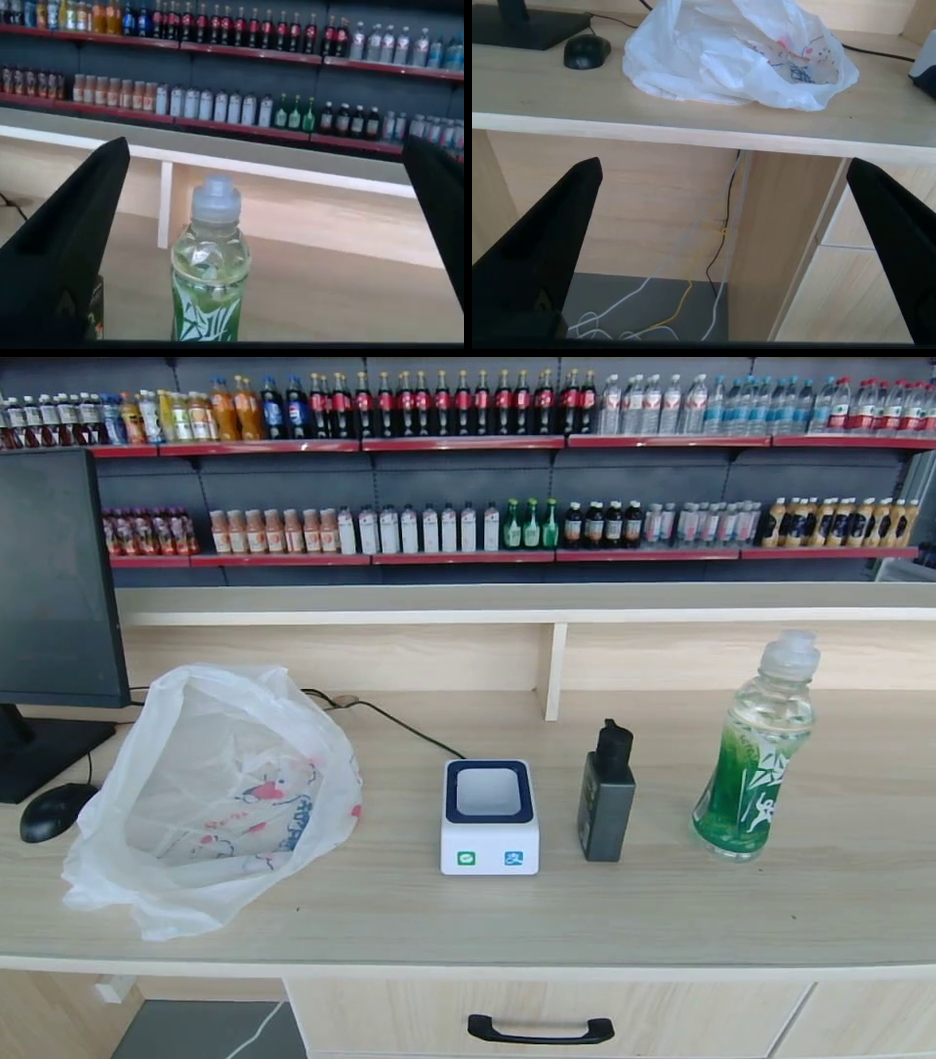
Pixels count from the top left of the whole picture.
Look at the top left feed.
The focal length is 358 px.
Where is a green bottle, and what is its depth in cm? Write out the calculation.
Pixel: (208, 260)
Opposite edges: (170, 258), (250, 258)
Size in the image = 250 - 170 = 80 px
Physical size: about 5.6 cm
Depth = focal length * physical size / size in the image = 358 * 5.6 / 80 = 25.1 cm
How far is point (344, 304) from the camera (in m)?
0.513
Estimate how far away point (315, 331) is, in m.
0.456
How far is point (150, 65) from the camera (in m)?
2.307
